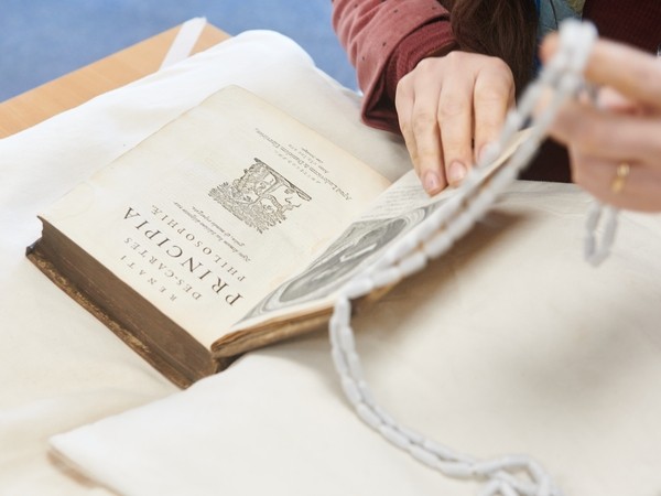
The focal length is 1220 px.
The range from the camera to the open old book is 31.4 inches.
